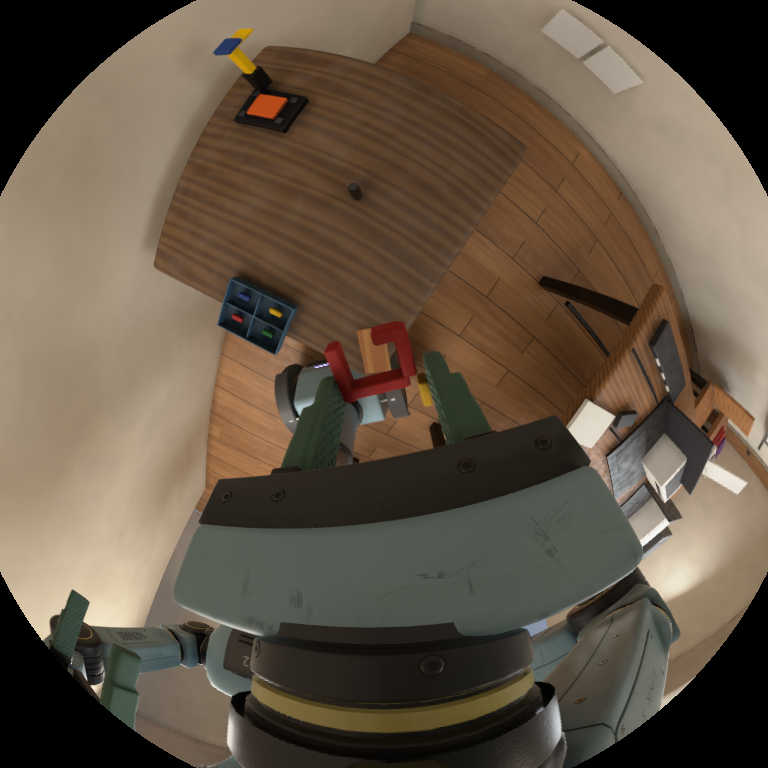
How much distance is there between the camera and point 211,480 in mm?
1863

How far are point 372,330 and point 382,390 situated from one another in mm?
35

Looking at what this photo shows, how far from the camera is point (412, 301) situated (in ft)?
1.42

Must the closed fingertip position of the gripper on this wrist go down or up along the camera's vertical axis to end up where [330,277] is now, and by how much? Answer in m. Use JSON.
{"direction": "up", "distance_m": 0.179}

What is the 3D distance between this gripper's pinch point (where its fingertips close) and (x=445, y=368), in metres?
0.04

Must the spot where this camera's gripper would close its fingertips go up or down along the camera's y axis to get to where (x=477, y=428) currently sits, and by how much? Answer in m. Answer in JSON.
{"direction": "down", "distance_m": 0.019}

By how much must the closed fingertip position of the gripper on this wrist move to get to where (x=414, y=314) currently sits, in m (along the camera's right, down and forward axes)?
(0.055, -0.120, 0.292)

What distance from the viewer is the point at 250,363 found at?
1.30m

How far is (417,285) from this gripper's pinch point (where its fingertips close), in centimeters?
31.7

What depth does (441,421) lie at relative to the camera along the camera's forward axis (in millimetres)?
110

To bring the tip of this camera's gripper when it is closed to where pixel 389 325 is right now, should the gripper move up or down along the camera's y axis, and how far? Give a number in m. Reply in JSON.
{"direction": "up", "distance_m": 0.027}

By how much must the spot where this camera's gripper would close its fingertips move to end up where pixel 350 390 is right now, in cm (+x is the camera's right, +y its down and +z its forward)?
(-1.9, 0.7, -0.5)

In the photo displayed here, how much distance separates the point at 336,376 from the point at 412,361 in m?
0.04

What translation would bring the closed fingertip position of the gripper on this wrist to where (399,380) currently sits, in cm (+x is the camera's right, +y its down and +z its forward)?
(0.9, 0.2, -0.8)

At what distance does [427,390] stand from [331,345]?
60mm

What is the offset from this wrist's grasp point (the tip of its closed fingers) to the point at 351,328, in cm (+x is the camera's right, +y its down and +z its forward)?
(-5.8, -9.7, 30.3)

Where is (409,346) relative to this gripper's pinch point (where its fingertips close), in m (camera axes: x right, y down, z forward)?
(0.014, -0.016, -0.018)

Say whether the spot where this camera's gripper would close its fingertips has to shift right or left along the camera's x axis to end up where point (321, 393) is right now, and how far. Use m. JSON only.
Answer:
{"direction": "left", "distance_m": 0.032}

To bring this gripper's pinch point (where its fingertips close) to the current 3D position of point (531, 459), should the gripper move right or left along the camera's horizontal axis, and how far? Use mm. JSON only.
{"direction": "right", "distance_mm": 35}

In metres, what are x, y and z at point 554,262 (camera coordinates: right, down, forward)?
(0.873, -0.622, 1.016)
